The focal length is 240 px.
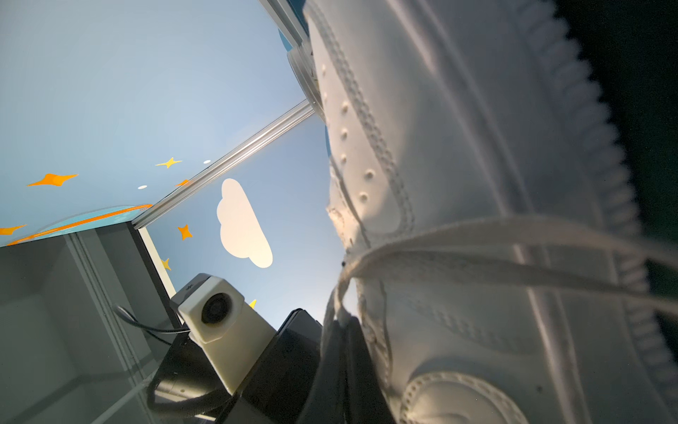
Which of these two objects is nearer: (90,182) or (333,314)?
(333,314)

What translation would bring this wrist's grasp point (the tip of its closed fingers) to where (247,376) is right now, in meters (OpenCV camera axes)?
(-0.068, 0.075, 0.079)

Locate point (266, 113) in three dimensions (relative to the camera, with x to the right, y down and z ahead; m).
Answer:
(-0.213, -0.211, 0.669)

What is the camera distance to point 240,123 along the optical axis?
2.100 ft

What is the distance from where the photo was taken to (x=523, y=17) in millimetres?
51

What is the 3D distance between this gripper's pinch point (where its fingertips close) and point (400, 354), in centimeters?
2.5

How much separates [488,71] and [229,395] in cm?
22.6

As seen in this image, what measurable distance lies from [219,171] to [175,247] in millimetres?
335

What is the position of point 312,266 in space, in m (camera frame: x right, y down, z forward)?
(-0.096, 0.222, 0.777)

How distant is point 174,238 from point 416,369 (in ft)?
3.377

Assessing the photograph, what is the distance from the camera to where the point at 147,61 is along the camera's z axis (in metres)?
0.346

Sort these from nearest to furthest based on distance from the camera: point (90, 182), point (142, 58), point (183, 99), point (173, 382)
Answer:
point (173, 382), point (142, 58), point (183, 99), point (90, 182)

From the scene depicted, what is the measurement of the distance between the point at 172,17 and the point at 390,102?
39.6 centimetres

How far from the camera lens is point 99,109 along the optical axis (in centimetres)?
37.0

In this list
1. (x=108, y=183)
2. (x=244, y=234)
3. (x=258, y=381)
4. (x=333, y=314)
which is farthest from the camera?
(x=244, y=234)

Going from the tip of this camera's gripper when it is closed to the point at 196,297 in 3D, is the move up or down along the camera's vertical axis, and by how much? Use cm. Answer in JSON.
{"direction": "down", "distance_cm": 1.9}

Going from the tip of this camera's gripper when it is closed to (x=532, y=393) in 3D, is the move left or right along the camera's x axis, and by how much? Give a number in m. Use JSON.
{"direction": "right", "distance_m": 0.052}

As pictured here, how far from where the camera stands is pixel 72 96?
332 millimetres

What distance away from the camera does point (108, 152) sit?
0.465 m

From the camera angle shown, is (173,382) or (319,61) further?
(173,382)

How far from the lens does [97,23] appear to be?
0.274 metres

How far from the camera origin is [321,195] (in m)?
0.754

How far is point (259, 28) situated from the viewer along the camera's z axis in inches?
15.80

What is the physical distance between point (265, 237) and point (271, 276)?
0.126 meters

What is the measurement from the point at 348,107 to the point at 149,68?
440mm

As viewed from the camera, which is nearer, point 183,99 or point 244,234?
point 183,99

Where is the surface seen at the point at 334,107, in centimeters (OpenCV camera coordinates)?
(-0.2, -2.5, 7.3)
